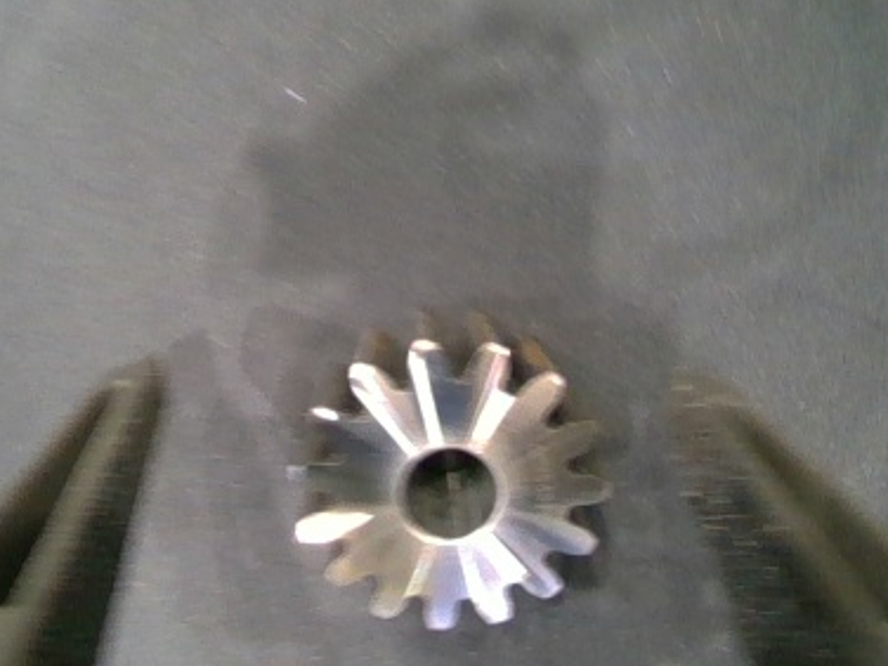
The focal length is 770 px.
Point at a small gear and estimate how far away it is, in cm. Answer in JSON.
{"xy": [447, 478], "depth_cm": 13.1}
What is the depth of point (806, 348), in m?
0.144
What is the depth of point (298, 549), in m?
0.163
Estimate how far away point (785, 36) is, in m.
0.129
